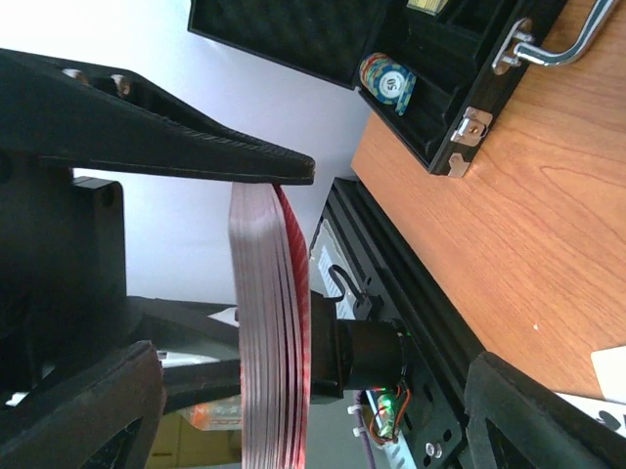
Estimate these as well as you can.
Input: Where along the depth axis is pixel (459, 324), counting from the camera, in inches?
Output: 12in
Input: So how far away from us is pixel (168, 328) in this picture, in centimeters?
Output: 14cm
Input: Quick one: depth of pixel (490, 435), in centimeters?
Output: 8cm
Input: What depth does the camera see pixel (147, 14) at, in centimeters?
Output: 43cm
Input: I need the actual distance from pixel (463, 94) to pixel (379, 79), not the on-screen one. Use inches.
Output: 6in
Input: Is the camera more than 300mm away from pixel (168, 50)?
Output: yes
